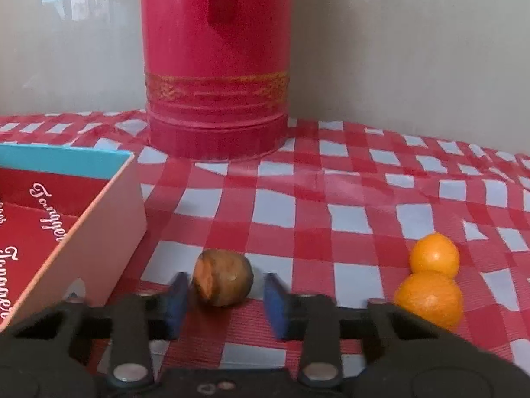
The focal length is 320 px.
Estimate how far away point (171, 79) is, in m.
0.257
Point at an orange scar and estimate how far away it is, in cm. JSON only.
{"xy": [223, 277], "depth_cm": 14.8}
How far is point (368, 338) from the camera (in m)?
0.076
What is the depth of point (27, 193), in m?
0.215
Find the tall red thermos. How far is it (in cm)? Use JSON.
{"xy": [216, 40], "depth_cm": 22.7}
